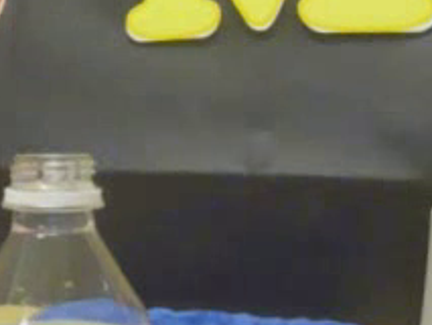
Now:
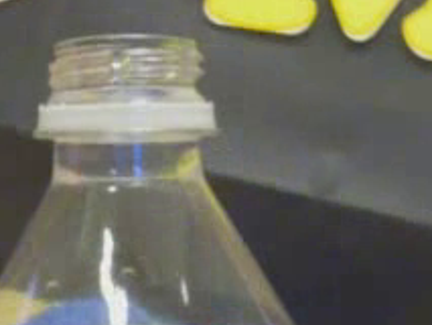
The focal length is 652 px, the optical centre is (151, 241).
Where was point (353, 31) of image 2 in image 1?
[256, 23]
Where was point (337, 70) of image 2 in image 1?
[249, 59]
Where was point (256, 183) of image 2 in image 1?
[197, 172]
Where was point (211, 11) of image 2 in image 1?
[133, 31]
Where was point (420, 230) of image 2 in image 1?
[351, 185]
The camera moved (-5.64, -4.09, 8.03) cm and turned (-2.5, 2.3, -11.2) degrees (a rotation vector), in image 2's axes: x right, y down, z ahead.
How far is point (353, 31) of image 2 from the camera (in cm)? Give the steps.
In image 1: (256, 23)
Lens distortion: too large to triangulate
Estimated depth ≈ 55.9 cm
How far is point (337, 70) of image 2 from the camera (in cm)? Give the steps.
In image 1: (249, 59)
Lens distortion: too large to triangulate
Estimated depth ≈ 56.6 cm
